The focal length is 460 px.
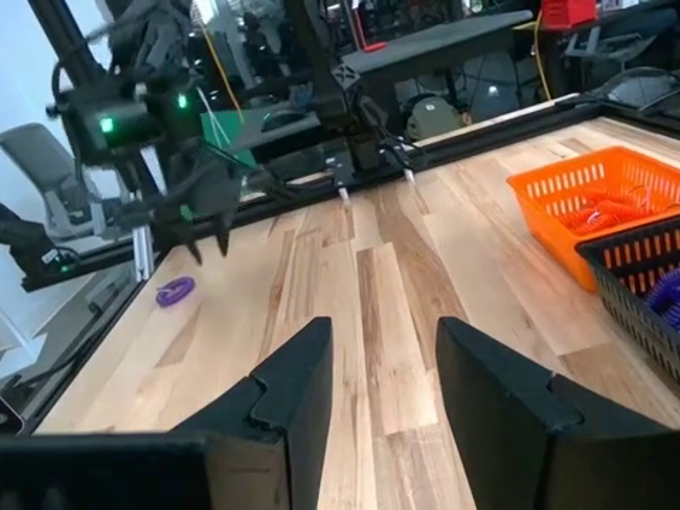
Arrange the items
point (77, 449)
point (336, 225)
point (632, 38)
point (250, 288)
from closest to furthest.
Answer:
point (77, 449) → point (250, 288) → point (336, 225) → point (632, 38)

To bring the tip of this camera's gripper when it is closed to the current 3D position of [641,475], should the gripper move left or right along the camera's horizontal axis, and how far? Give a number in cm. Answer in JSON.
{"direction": "right", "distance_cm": 1.7}

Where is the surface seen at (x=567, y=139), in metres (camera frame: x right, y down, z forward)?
(0.324, -0.164, 0.652)

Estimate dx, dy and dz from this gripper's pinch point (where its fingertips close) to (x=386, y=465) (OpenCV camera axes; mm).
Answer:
(15, 106, 164)

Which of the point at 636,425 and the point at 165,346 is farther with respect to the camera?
the point at 165,346

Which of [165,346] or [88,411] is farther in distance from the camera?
[165,346]

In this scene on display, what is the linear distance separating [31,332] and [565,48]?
344.4 centimetres

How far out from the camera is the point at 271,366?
0.079 meters

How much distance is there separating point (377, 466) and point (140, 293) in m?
0.470

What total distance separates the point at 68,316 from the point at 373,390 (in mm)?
3214

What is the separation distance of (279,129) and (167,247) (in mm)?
446

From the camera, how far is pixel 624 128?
625 millimetres

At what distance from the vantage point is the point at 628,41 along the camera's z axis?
249.1 centimetres

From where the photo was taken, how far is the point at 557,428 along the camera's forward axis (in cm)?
5.9

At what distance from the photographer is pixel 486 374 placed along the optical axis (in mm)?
77

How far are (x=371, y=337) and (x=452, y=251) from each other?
0.465ft

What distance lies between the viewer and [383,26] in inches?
93.19

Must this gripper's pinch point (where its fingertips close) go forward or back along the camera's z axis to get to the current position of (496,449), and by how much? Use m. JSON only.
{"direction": "back", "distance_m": 0.034}

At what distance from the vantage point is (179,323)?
52.1 cm

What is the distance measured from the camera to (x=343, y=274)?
503 millimetres

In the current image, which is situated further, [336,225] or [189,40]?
[336,225]

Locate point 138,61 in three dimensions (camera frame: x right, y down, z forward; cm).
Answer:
(-19.0, -18.2, 43.5)

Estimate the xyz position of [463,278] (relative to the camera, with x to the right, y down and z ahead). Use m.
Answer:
(0.113, 0.021, 0.421)

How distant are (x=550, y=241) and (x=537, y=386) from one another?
35.6cm

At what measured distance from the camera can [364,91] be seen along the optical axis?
0.691 meters

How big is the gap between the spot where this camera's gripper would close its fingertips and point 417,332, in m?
0.273

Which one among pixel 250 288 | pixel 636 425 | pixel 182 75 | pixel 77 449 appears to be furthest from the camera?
pixel 250 288
